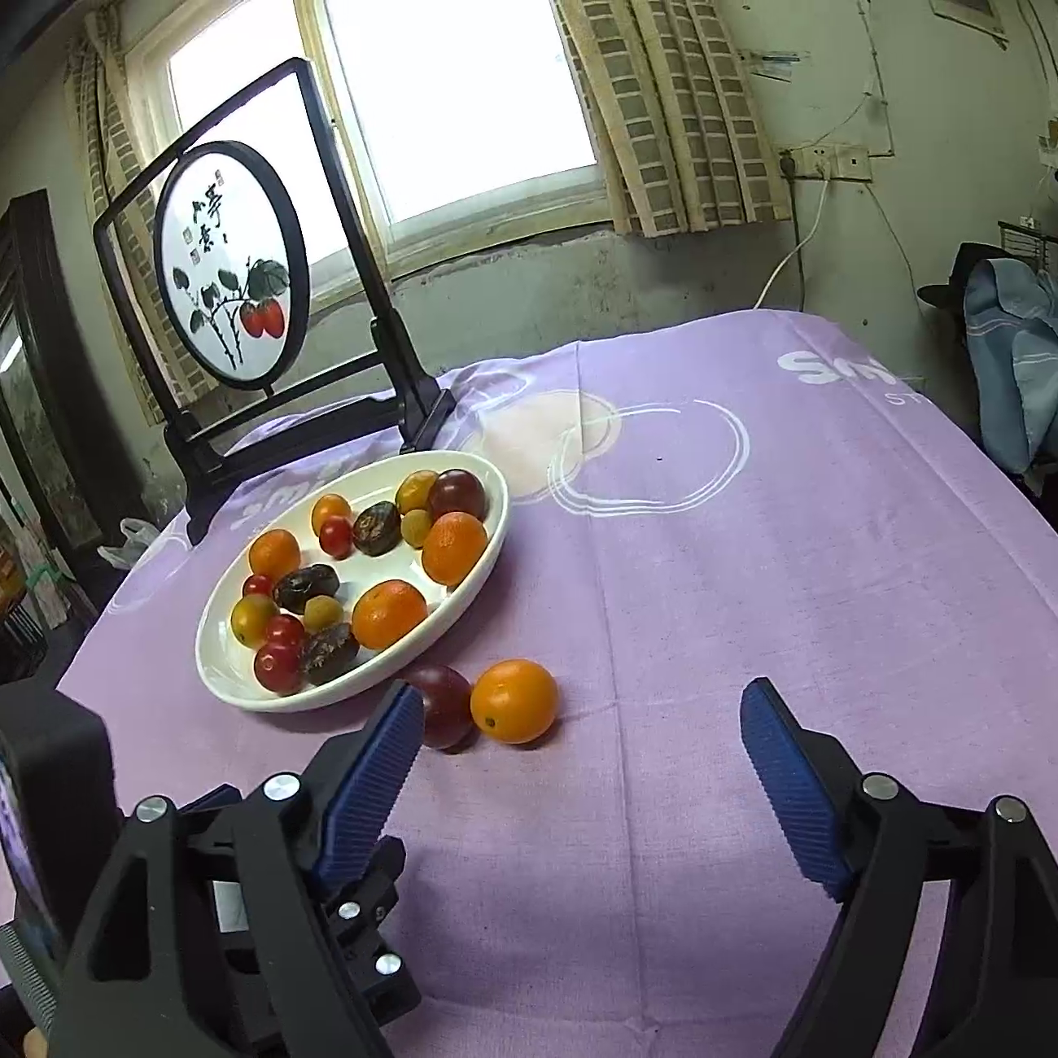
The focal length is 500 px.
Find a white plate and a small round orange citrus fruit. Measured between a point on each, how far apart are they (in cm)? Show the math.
White plate: pixel (225, 674), depth ≈ 26.6 cm
Small round orange citrus fruit: pixel (515, 696), depth ≈ 20.1 cm
Offset across the image ≈ 21.2 cm
Depth offset = 26.6 - 20.1 = 6.5 cm
Total distance = √(offset across the image² + depth offset²) = √(21.2² + 6.5²) = 22.2 cm
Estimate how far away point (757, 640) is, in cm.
22.1
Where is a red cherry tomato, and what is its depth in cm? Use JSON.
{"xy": [334, 534], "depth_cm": 34.9}
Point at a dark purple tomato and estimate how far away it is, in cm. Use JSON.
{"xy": [448, 718], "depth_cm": 20.8}
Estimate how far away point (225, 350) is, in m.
0.437
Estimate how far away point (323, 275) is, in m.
0.963
